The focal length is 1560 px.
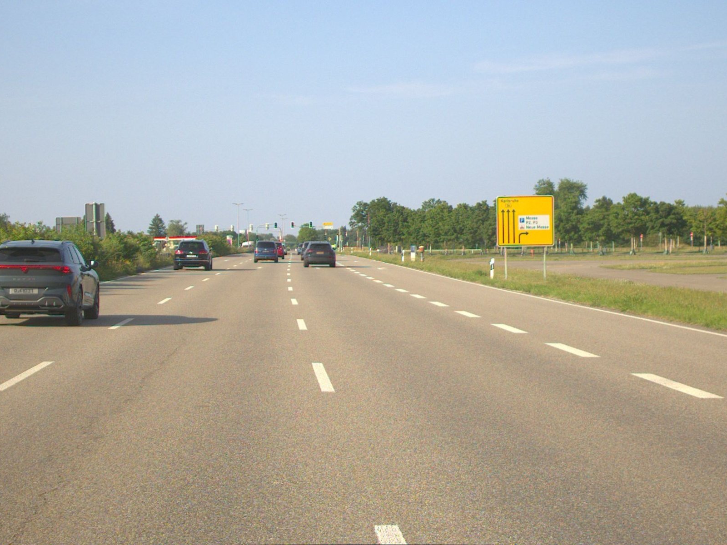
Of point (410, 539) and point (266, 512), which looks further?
point (266, 512)

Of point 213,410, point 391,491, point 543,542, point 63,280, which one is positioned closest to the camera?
point 543,542

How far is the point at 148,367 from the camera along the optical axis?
62.8 feet

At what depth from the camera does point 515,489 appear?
9.90 metres

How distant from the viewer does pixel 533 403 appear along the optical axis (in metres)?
15.3

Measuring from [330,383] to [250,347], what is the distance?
226 inches

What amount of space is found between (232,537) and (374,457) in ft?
10.5

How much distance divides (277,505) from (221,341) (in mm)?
15234

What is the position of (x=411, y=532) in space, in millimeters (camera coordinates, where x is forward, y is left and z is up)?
(8338, -258, -1385)

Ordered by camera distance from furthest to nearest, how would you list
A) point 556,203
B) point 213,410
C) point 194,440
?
1. point 556,203
2. point 213,410
3. point 194,440

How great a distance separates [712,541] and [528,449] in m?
3.75

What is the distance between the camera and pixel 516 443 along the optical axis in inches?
482

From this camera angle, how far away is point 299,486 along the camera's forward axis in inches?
392

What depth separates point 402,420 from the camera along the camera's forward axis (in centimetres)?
1378

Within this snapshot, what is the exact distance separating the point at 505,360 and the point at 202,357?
408 cm

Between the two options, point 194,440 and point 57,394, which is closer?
point 194,440

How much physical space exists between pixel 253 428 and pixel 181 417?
1082mm

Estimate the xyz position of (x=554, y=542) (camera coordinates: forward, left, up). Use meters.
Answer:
(8.15, -1.00, -1.40)

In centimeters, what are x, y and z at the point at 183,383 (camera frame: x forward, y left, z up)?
(1707, 197, -121)

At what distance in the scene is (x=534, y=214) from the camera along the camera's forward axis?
68.4 metres

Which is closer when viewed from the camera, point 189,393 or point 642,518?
point 642,518

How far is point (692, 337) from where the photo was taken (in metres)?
26.5

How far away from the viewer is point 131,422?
13.3 metres
